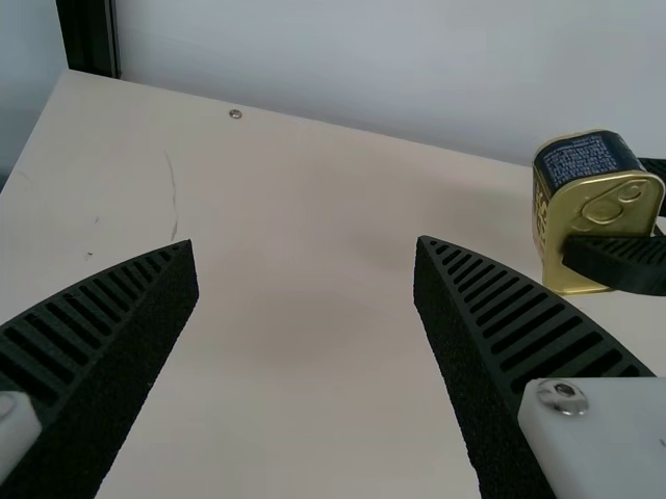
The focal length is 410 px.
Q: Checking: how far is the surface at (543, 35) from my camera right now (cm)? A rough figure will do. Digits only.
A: 47
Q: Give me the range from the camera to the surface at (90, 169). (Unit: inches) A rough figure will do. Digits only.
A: 13
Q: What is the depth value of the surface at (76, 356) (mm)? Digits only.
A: 81
